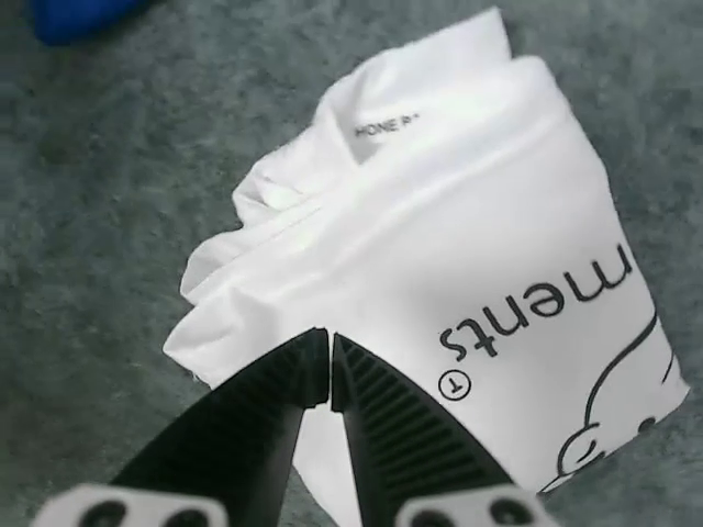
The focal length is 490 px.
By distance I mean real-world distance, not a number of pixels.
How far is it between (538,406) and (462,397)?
2.7 centimetres

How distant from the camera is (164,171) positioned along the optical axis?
175mm

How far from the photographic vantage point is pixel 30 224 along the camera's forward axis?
17.9 cm

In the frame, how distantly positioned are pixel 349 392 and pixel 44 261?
0.141m

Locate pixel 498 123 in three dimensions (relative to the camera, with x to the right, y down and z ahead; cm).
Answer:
(3.8, -4.0, 13.9)

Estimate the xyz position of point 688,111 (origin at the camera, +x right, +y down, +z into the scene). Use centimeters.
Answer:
(11.5, -5.4, 17.5)

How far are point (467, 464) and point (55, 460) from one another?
0.673 feet

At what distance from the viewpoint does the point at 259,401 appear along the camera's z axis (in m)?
0.102

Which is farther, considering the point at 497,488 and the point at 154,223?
the point at 154,223

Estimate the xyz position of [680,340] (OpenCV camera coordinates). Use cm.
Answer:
(13.2, 3.2, 20.6)

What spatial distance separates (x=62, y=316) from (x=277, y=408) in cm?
13.5

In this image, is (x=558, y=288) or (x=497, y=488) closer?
(x=497, y=488)

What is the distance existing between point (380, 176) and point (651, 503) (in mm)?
215

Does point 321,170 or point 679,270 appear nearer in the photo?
point 321,170

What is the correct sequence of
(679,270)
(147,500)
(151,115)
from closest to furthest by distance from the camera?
(147,500) → (151,115) → (679,270)

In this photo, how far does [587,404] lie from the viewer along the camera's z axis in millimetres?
176

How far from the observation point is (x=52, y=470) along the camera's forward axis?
0.710 ft

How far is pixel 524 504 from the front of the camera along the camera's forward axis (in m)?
0.075

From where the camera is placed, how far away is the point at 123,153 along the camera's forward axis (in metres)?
0.172

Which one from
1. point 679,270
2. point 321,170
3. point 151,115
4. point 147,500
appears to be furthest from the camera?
point 679,270

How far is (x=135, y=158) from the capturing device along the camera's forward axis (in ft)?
0.568

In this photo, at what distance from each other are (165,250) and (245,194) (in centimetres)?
4.6

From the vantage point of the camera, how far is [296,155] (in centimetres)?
15.0
